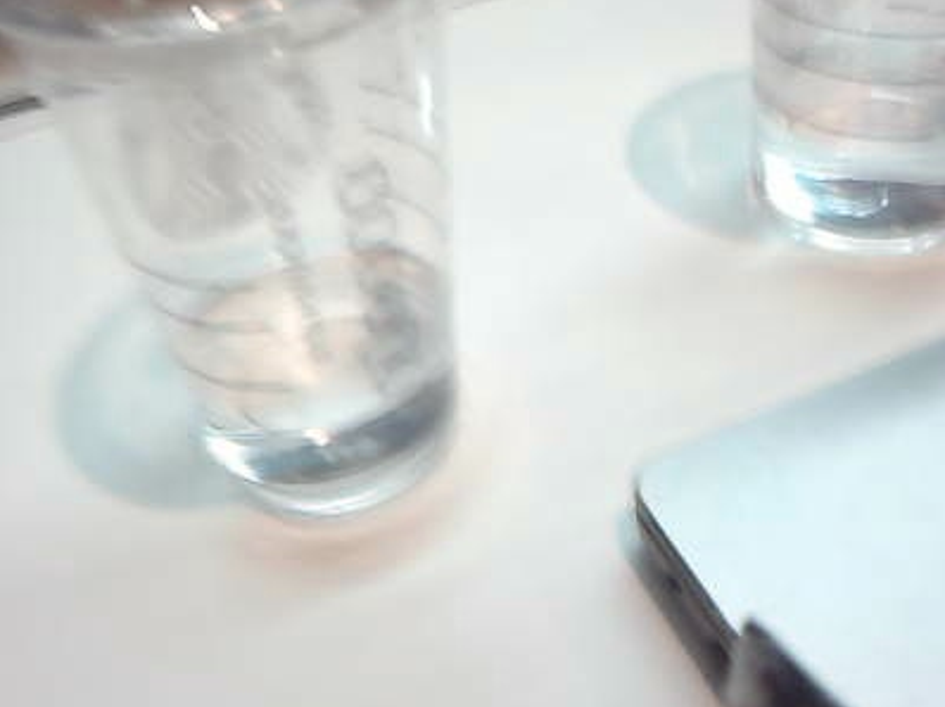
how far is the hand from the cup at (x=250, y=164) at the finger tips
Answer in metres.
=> 0.113
